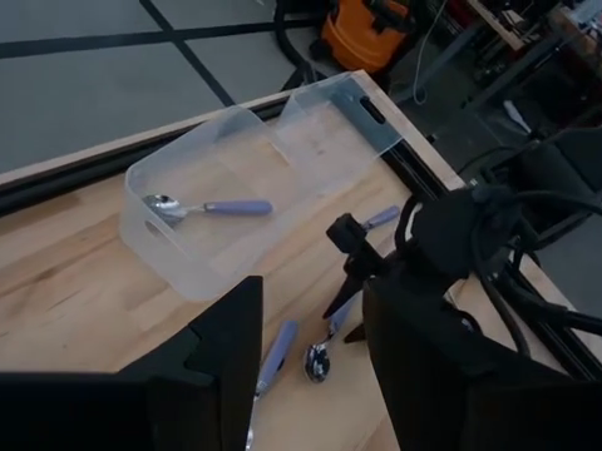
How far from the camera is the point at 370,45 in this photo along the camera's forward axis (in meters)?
2.488

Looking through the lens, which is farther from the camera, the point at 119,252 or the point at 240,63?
the point at 240,63

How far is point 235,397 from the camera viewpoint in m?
0.069

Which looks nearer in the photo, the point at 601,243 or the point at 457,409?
the point at 457,409

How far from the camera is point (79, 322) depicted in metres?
0.330

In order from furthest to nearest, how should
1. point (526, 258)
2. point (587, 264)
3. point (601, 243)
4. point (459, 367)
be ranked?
1. point (601, 243)
2. point (587, 264)
3. point (526, 258)
4. point (459, 367)

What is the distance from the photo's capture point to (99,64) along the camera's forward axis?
1.618 metres

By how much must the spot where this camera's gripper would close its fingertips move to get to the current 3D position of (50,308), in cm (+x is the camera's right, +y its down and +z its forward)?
(-21.2, 4.9, 21.3)

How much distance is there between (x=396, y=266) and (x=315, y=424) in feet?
0.581

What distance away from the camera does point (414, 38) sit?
260.2 cm

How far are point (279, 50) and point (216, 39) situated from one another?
43.6 centimetres

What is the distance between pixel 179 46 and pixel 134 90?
445 millimetres

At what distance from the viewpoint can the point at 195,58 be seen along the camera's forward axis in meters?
1.973

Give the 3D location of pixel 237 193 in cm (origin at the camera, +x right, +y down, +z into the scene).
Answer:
(-7.9, -3.9, 50.0)

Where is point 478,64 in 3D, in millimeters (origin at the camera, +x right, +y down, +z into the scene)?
(1712, -1559, 3998)

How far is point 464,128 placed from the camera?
2.996 meters

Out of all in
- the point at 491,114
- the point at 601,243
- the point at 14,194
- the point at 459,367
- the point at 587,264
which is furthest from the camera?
the point at 601,243

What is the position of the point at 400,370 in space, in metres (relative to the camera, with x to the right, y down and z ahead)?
(0.020, 0.029, 0.083)

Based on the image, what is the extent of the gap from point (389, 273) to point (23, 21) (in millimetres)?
1827

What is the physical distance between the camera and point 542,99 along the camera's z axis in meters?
3.033

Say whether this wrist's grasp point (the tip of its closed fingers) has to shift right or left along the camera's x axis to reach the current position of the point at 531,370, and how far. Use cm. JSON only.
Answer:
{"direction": "right", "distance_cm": 3.0}

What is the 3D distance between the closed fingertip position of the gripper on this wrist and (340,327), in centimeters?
38.9

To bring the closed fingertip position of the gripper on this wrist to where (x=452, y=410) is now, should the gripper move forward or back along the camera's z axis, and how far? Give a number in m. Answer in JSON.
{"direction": "back", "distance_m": 0.045}

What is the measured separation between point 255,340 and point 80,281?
1.047 feet

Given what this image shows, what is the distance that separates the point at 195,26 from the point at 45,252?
2087 mm

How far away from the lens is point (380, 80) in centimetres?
276.1

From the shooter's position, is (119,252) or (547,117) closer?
(119,252)
